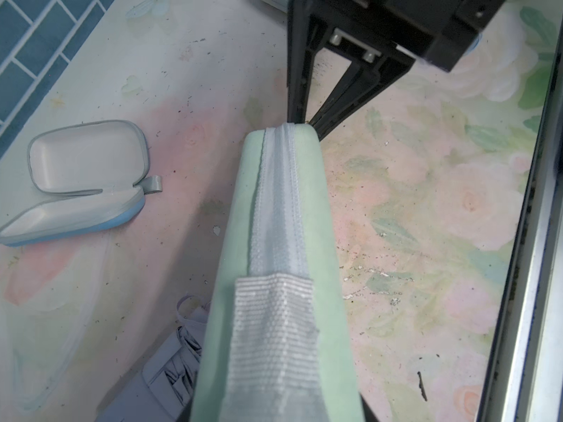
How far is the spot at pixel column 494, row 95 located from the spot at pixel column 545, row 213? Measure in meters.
0.141 m.

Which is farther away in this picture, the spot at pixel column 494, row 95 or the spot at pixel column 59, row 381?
The spot at pixel column 494, row 95.

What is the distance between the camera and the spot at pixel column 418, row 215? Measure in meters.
0.265 m.

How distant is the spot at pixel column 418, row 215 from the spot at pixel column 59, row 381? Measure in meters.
0.444 m.

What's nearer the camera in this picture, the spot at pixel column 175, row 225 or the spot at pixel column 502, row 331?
The spot at pixel column 502, row 331.

